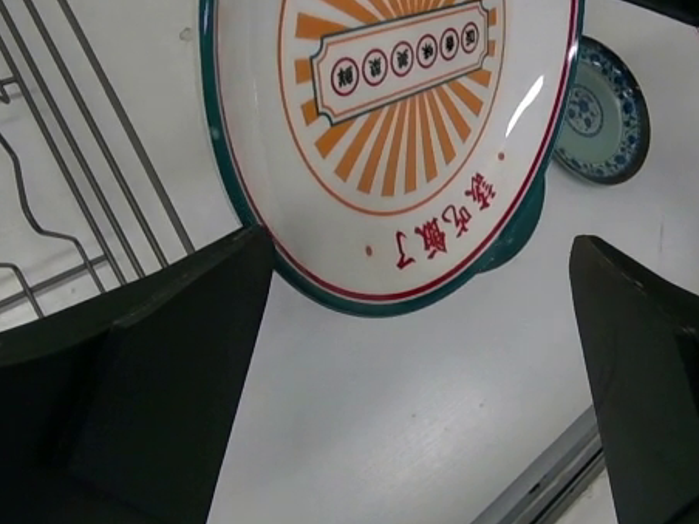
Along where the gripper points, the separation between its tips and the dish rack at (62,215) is 12 cm.
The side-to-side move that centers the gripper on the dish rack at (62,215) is 21 cm left.
